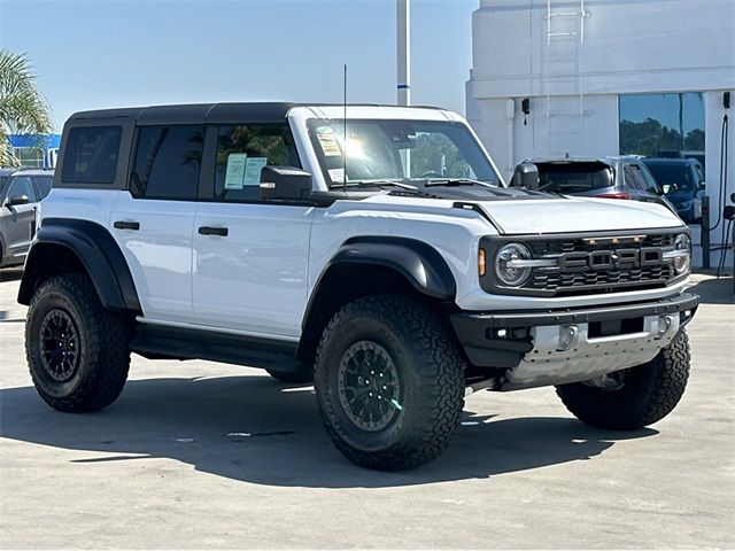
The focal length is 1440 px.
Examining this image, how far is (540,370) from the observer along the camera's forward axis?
7.50 metres

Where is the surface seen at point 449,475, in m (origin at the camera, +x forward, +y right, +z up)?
(7.60, 0.43, -1.06)

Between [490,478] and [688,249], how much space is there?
74.3 inches

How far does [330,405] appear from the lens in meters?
7.81

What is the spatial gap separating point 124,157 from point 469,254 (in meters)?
3.22

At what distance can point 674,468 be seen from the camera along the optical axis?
7.74 metres

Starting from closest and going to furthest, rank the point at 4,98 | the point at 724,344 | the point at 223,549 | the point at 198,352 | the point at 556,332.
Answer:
1. the point at 223,549
2. the point at 556,332
3. the point at 198,352
4. the point at 724,344
5. the point at 4,98

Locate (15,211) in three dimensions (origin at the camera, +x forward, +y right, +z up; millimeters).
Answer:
(21562, -5281, 956)

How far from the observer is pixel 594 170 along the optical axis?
17.7 m

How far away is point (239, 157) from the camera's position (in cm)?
891

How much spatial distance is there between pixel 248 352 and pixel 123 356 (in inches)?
47.6

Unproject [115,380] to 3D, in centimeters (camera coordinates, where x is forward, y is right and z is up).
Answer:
(944, -166, -69)

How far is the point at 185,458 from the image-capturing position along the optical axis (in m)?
8.08

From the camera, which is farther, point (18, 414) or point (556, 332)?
point (18, 414)

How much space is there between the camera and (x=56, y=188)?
10078 millimetres

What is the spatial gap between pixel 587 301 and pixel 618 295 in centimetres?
26

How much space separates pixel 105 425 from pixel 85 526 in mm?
2778

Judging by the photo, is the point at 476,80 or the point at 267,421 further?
the point at 476,80

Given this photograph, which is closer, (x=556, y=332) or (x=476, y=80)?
(x=556, y=332)

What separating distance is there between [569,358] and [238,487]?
1841 millimetres

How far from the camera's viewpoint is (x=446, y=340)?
7.48 m

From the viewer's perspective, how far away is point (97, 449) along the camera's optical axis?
841cm

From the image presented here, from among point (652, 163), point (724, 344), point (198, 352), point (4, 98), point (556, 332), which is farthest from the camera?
point (4, 98)
